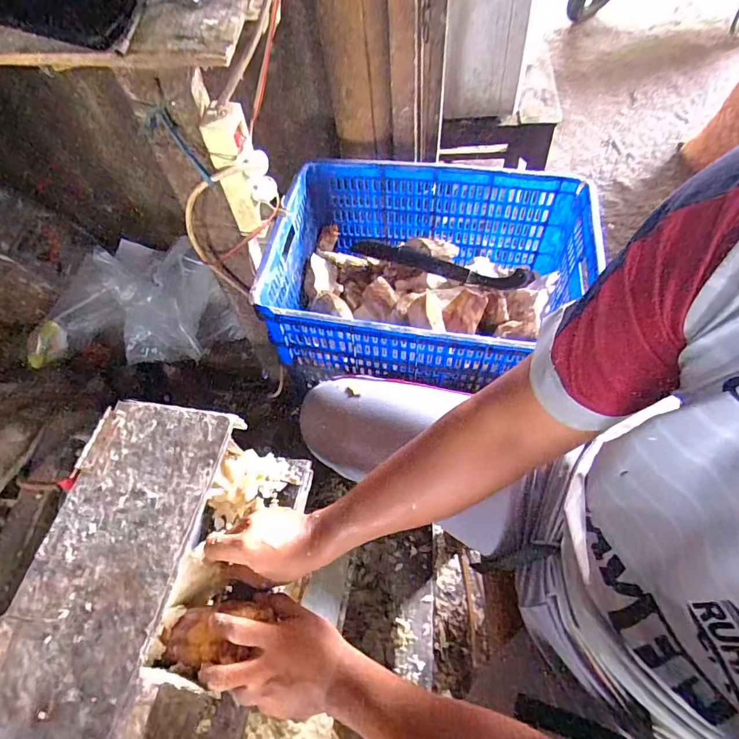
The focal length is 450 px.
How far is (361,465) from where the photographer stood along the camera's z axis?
0.647m

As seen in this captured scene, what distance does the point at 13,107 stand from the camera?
1199 millimetres

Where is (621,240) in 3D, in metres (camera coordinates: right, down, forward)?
(0.870, -0.445, 1.551)

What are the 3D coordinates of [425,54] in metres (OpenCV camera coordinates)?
(0.115, -0.652, 0.929)

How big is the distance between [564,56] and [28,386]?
2.365 m

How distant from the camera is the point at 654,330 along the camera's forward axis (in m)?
0.287

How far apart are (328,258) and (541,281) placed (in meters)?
0.490

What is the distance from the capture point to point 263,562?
48.5 centimetres

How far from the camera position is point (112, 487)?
1.612 ft

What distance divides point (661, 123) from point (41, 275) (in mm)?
2296

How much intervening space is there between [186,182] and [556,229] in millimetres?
733

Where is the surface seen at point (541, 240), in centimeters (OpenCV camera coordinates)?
(38.9, -29.2, 101.6)

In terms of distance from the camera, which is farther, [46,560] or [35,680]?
[46,560]

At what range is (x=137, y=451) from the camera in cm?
51.2

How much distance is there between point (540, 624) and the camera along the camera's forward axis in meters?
0.514

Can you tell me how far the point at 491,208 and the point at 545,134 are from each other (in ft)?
1.497

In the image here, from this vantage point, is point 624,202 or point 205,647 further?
point 624,202

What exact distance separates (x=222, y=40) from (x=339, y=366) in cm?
55.6

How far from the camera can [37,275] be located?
1482mm

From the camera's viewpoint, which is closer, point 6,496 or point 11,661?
point 11,661

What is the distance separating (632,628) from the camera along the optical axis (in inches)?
14.31

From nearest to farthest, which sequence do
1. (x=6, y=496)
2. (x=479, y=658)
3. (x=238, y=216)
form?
(x=238, y=216)
(x=479, y=658)
(x=6, y=496)

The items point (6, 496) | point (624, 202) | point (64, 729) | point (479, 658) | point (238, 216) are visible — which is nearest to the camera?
point (64, 729)
